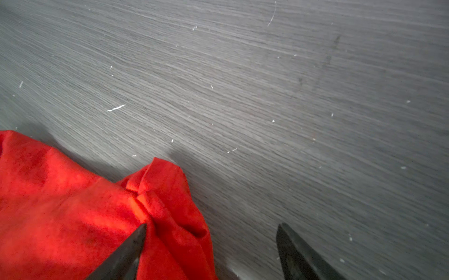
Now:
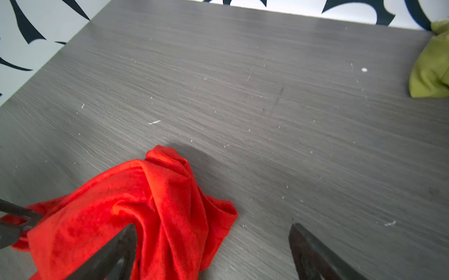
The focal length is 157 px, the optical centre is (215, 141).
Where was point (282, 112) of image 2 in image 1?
[338, 85]
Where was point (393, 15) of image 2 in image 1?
out of view
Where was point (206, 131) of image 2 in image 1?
[196, 123]
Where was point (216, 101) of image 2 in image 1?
[213, 68]
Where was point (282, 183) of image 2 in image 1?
[341, 230]
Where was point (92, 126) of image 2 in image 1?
[31, 115]
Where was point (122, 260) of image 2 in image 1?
on the gripper
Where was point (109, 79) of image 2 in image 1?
[54, 40]
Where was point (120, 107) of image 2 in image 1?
[68, 85]
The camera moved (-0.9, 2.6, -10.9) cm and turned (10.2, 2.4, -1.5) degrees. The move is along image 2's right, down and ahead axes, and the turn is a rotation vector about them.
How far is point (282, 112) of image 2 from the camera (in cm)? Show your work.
Same point in image 1: (338, 85)
Lens distortion: small
Without the rotation = (338, 85) rotated by (-10.2, -2.4, 1.5) degrees = (324, 119)
Parallax in x = 324 - 282 = 42 px
Pixels from centre = 324 - 215 = 109 px
Depth = (focal length * move right - pixels from centre * move ahead) / parallax = (157 * (-0.9) - 109 * (-10.9)) / 42 = (-141.3 - (-1188.1)) / 42 = 1046.8 / 42 = 24.9 cm
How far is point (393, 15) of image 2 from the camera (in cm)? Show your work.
Same point in image 1: out of view, so can't triangulate
Depth ~ 29.3 cm
